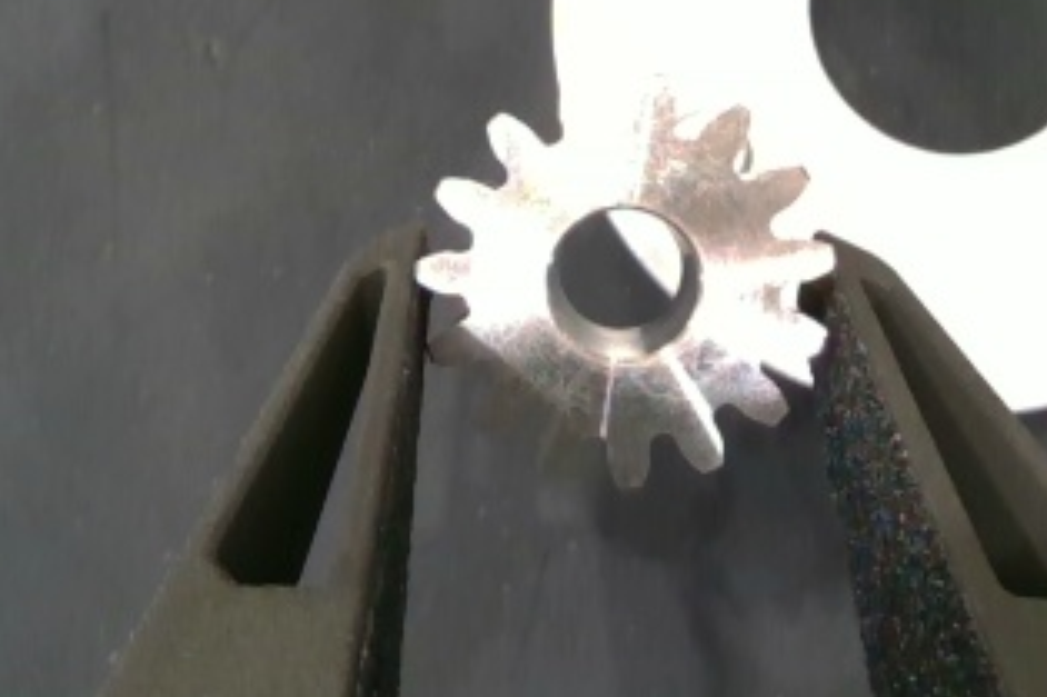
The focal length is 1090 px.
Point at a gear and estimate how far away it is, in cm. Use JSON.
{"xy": [645, 381], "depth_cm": 10.9}
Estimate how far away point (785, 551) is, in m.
0.192
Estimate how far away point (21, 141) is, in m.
0.201
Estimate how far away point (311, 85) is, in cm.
19.9
